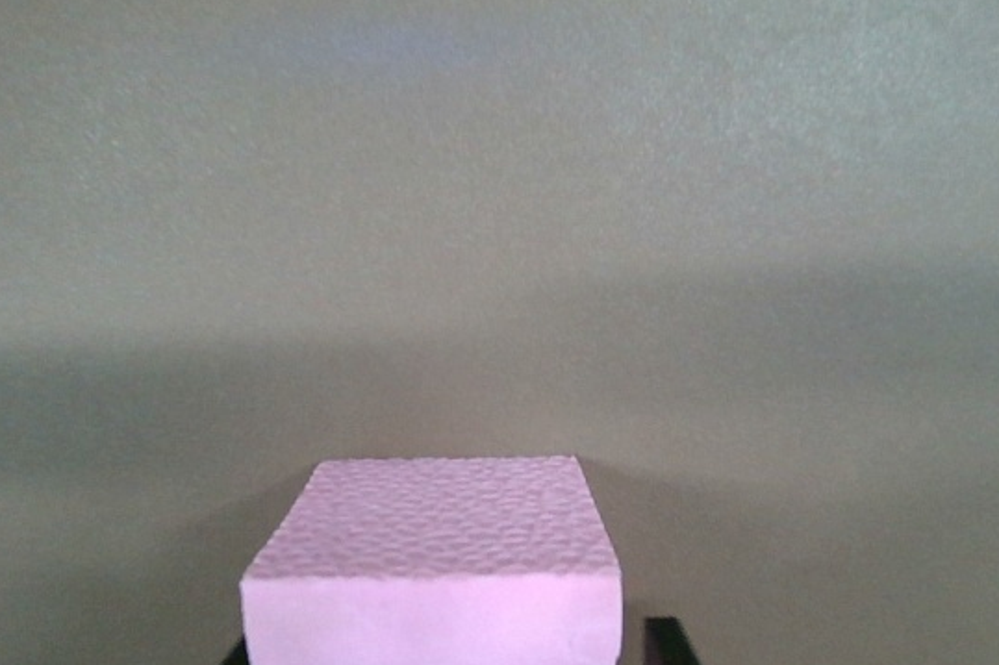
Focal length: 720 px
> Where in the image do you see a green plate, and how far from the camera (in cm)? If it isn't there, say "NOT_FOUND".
NOT_FOUND
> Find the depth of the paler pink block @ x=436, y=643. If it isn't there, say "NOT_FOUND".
10.6 centimeters
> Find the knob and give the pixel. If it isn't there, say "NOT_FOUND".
NOT_FOUND
